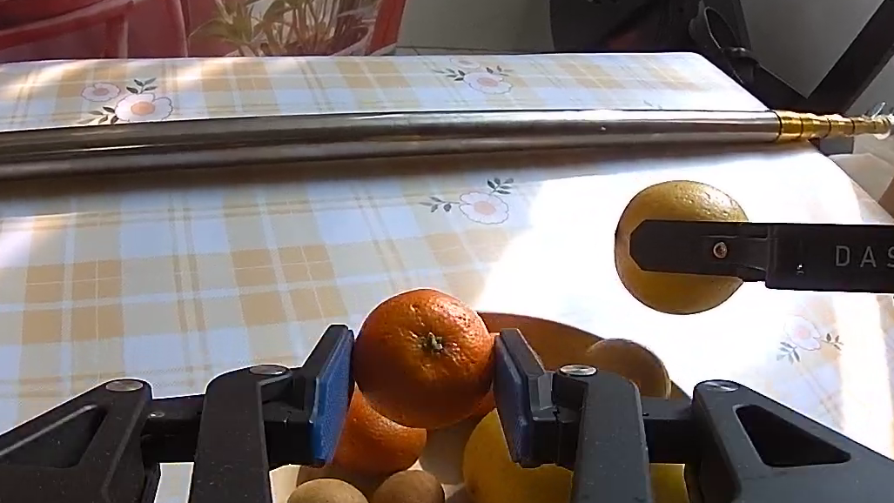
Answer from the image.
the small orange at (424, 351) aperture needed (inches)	1.2
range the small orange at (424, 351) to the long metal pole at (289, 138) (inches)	9.7
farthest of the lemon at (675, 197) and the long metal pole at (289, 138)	long metal pole
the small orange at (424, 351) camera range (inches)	5.2
